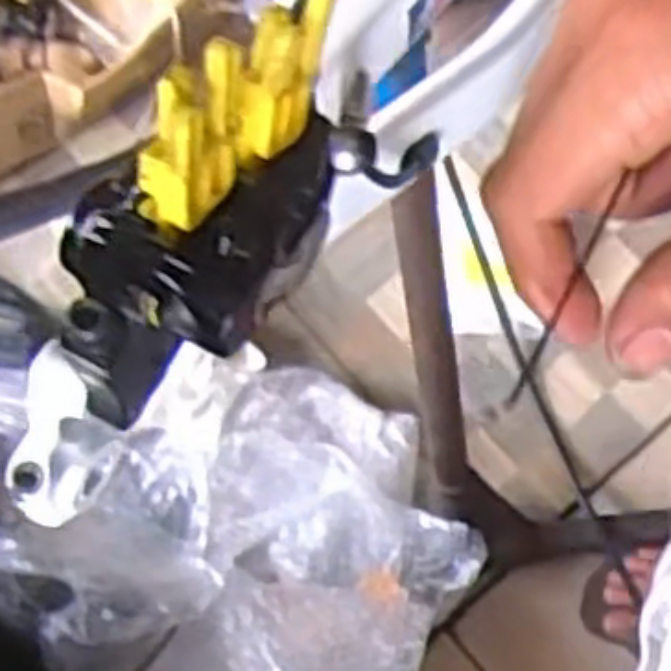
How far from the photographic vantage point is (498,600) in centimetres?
126.3

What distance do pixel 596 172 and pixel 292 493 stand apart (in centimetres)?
101.5

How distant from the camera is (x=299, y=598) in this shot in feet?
4.02

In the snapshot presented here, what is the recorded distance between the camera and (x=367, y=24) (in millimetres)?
362

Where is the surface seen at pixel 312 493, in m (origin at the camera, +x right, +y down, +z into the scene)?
(-0.022, 0.158, 1.242)

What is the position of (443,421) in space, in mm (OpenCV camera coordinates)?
(101, 81, 1157)

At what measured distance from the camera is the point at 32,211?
1.47m

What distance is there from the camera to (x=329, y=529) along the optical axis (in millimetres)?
1250

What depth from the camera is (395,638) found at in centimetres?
119.2

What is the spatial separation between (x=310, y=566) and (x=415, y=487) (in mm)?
145

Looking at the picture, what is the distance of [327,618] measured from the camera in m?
1.21

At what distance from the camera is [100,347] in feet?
0.88

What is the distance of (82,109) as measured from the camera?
137.5 centimetres

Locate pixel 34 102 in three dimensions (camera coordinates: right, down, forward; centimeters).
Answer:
(-32.9, -25.6, 143.1)
